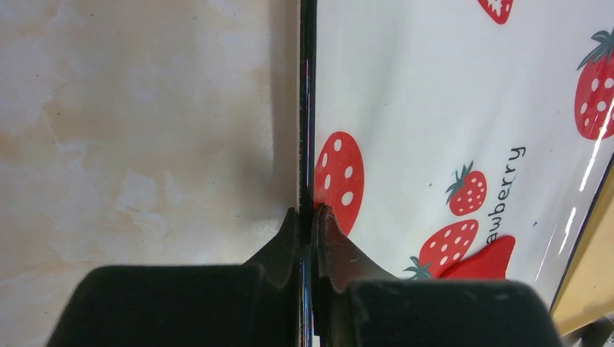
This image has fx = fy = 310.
camera distance: the point at (x=100, y=279) less than the point at (x=336, y=140)? True or false?
true

camera distance: the point at (x=245, y=198) less than the point at (x=460, y=97)? True or false?
true

camera distance: the point at (x=397, y=178) less than the point at (x=574, y=179)? True or false?
true

